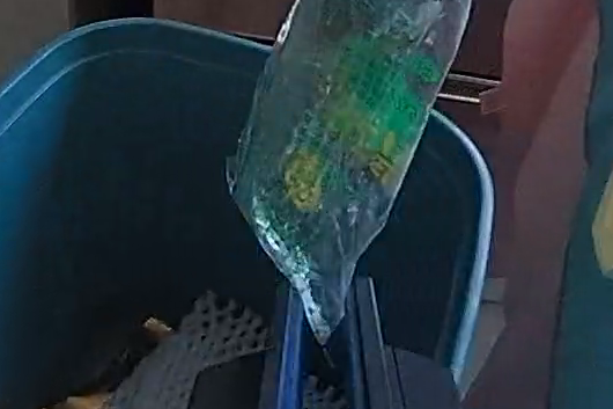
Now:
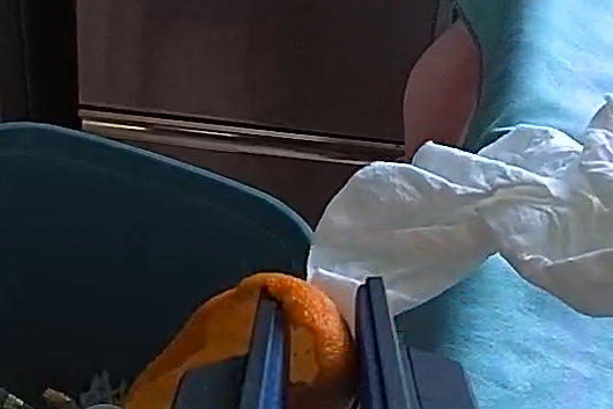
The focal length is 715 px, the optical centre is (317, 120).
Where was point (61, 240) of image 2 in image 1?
[174, 149]
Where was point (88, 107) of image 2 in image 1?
hidden
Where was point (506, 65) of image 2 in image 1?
out of view
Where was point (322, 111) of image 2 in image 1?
hidden
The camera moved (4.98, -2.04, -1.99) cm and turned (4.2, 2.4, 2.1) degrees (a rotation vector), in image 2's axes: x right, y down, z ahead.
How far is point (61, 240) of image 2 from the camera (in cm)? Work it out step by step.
Same point in image 1: (174, 149)
Lens distortion: too large to triangulate
Estimated depth: about 33.9 cm
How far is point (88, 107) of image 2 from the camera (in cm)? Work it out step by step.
Same point in image 1: hidden, so can't triangulate
Estimated depth: about 69.6 cm
